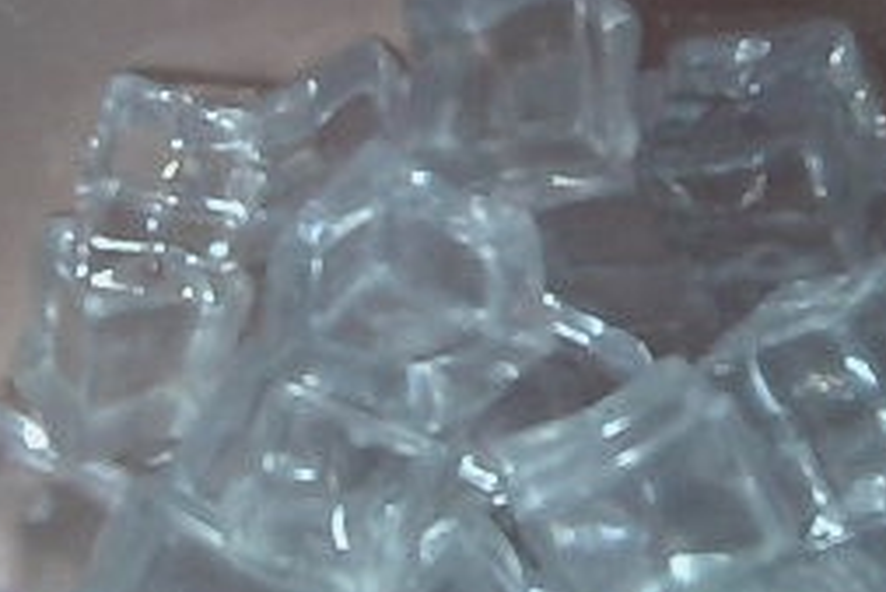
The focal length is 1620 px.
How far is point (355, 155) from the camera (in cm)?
18.1
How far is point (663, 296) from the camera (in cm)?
17.8
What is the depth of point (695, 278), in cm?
17.8
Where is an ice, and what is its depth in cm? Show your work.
Location: (523, 40)
Endpoints: (415, 81), (636, 66)
Size in the image = √((636 − 415)² + (81 − 66)²) = 222 px
Real size ≈ 2.5 cm
Distance = focal length × real size / size in the image = 1620 × 2.5 / 222 = 18.2 cm
